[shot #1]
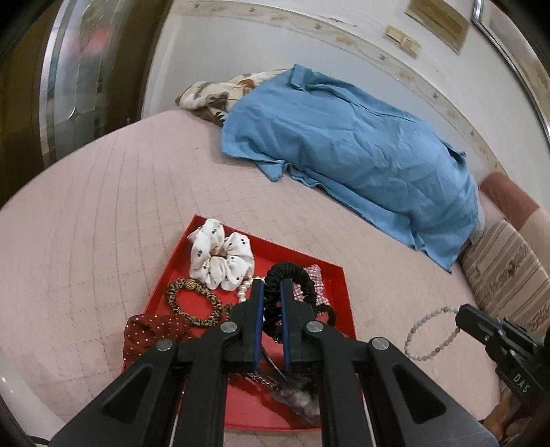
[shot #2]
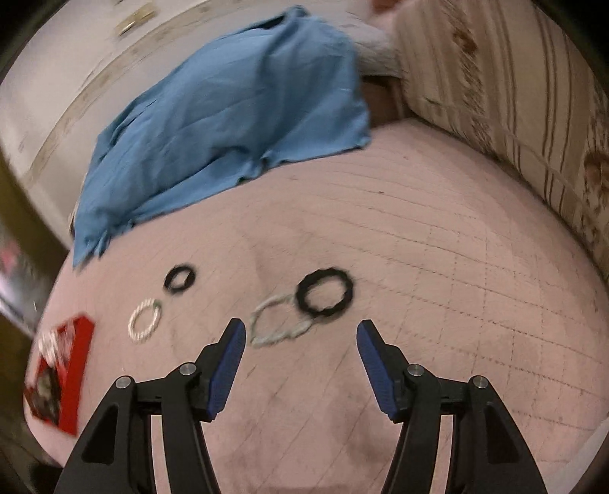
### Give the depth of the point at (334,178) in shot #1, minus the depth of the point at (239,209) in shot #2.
0.194 metres

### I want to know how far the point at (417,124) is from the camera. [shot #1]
approximately 0.620 metres

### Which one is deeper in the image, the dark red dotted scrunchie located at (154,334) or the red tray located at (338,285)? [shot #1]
the red tray

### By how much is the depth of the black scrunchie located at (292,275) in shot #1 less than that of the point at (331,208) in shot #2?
0.177 metres

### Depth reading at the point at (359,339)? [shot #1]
approximately 0.267 metres

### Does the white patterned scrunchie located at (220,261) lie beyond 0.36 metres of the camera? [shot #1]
nope

